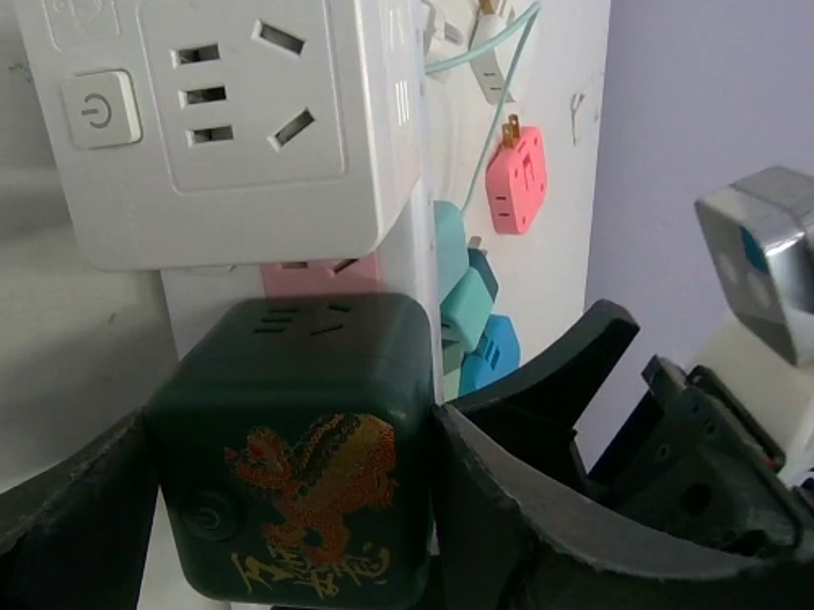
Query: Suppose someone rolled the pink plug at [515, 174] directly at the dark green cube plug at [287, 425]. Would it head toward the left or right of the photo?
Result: left
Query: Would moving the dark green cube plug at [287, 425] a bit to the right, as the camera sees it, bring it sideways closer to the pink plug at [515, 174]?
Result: yes
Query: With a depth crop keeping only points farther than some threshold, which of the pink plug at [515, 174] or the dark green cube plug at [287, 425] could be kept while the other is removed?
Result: the pink plug
